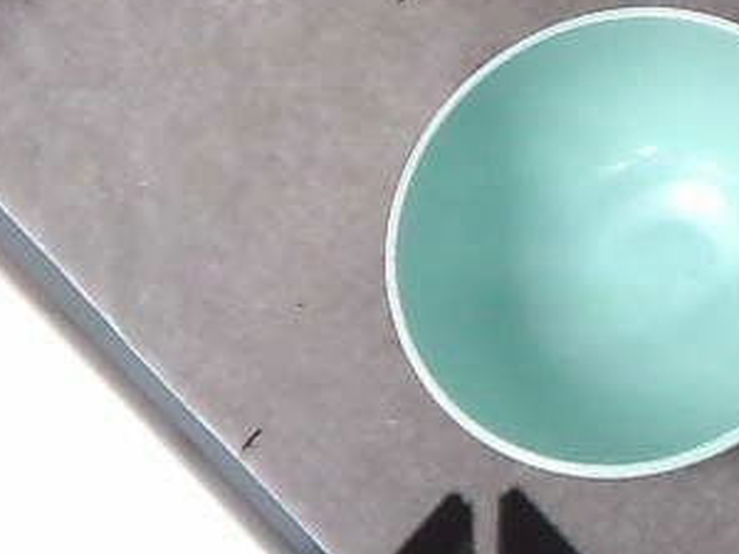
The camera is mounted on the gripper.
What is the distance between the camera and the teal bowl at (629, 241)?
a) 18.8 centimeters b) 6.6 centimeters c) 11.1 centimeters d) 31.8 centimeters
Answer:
d)
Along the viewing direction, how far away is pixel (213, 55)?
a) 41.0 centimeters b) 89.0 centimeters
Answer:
a)
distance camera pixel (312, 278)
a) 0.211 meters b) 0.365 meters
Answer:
b)
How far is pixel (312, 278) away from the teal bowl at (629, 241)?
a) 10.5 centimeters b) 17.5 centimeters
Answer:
a)
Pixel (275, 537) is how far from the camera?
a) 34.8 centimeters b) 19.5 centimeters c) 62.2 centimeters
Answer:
a)
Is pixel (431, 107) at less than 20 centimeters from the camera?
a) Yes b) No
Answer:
b)
